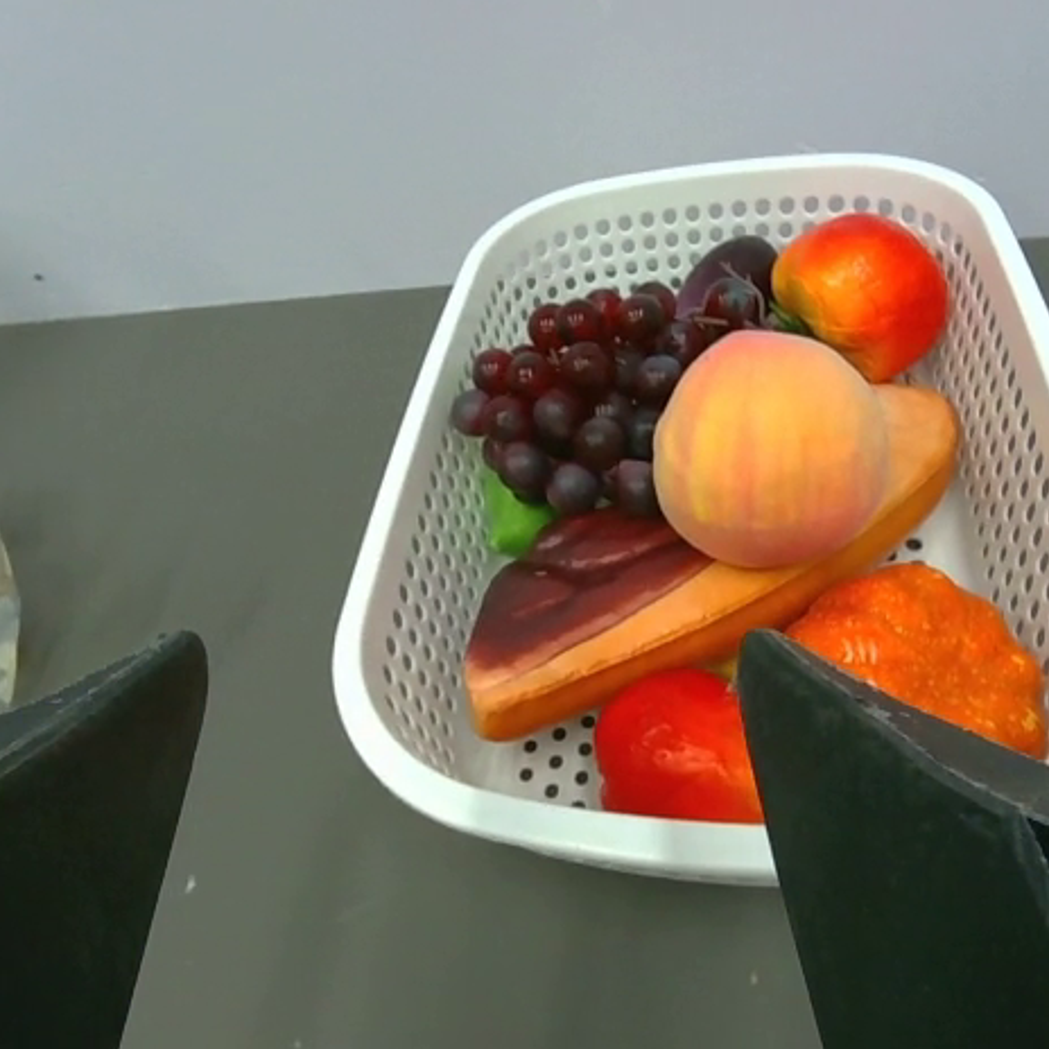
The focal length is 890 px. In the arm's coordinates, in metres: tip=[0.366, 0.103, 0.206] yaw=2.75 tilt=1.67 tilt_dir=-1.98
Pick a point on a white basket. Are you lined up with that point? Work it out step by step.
White basket: pixel (1027, 530)
Going straight down, the gripper lands at: (604, 1016)
Error right in the picture ≈ 0.168 m
Error up in the picture ≈ 0.128 m
Picture right, in the arm's axes = (cos(yaw), sin(yaw)) = (cos(2.75), sin(2.75)) = (-0.924, 0.382)
Picture up, in the arm's axes = (-sin(yaw), cos(yaw)) = (-0.382, -0.924)
Move = error right · picture right + error up · picture up = 0.168 · (-0.924, 0.382) + 0.128 · (-0.382, -0.924) = (-0.204, -0.054) m
Target = tip + move = (0.366, 0.103) + (-0.204, -0.054) = (0.162, 0.049) m
Length of the move = √((-0.204)² + (-0.054)²) = 0.211 m
Lined up (within 0.02 m)? 0.211 ≥ 0.02, so no
